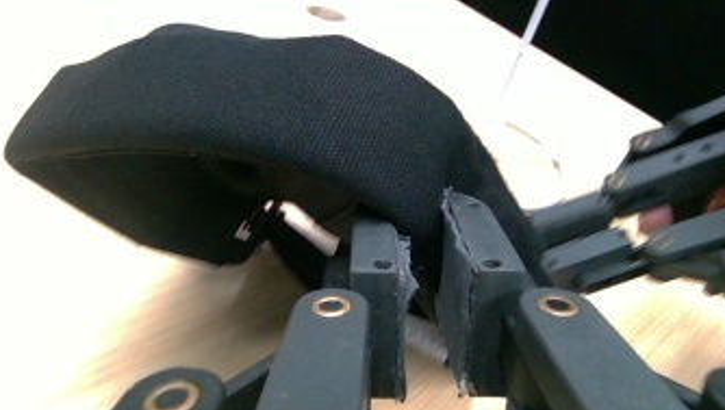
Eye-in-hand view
Estimate how far from the lens the cap at x=268, y=122 is. A rough figure will do.
Roughly 9 cm from the viewpoint.
Estimate how far from the lens the surface at x=584, y=1 is. A rough figure will do.
Roughly 101 cm from the viewpoint.
Estimate how far from the lens the surface at x=511, y=7 is. A rough figure will do.
Roughly 118 cm from the viewpoint.
Estimate how far from the lens the surface at x=150, y=359 is. A rough figure will do.
Roughly 21 cm from the viewpoint.
Estimate how far from the lens the surface at x=224, y=87 is. A rough figure will do.
Roughly 10 cm from the viewpoint.
Estimate how far from the lens the surface at x=433, y=267 is. A rough figure will do.
Roughly 11 cm from the viewpoint.
